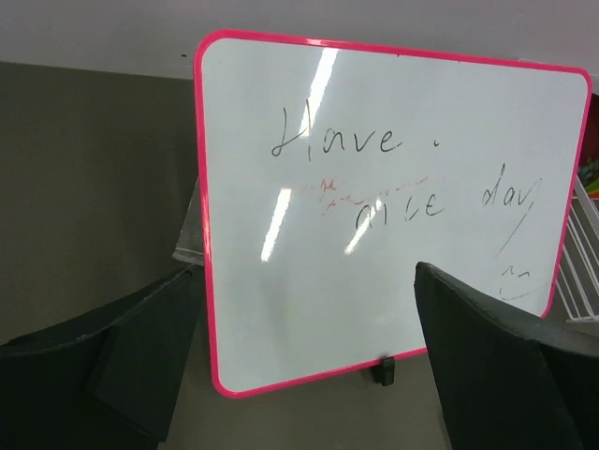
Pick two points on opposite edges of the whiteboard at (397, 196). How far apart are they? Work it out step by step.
Real span ≈ 29.9 cm
Edges: (390, 47), (406, 355)
Span in pixels = √((406 - 390)² + (355 - 47)²) = 308 px
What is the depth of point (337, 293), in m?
0.337
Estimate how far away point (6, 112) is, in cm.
38.7
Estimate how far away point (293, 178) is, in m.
0.296
